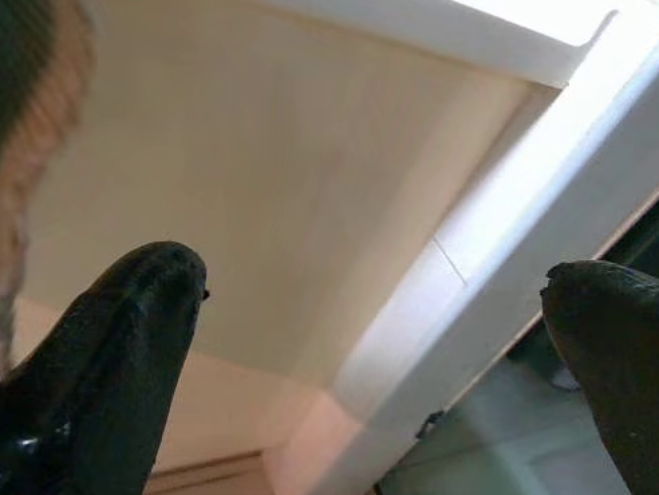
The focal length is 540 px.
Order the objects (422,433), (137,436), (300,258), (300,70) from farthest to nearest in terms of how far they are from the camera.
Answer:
(422,433)
(300,258)
(300,70)
(137,436)

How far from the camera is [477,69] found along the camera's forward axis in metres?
0.393

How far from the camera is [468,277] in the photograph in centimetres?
52.4

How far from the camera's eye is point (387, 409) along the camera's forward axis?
675mm

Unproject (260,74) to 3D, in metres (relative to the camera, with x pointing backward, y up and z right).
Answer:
(-0.315, 0.102, -0.040)

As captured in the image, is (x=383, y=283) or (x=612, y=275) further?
(x=383, y=283)

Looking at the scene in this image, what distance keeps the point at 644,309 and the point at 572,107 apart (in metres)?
0.398

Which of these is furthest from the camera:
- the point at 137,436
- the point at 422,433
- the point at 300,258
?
the point at 422,433

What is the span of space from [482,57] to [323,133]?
0.392 feet

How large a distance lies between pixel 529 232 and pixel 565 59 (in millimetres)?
147

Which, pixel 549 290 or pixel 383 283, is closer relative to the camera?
pixel 549 290

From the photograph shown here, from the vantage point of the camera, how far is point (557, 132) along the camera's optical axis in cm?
43.7

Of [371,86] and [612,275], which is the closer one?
[612,275]

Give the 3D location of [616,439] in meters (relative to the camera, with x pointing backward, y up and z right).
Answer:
(-0.085, -0.030, 0.045)

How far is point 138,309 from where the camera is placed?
0.074m

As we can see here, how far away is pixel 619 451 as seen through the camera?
0.277ft

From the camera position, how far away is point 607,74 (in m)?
0.404

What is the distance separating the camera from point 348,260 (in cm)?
52.1

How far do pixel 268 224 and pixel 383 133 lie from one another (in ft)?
0.372

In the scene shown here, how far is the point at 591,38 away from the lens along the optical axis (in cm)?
40.8

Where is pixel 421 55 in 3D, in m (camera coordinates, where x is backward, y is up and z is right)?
(-0.358, 0.129, 0.062)

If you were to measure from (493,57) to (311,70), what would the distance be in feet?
0.425

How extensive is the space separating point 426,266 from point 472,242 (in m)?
0.063
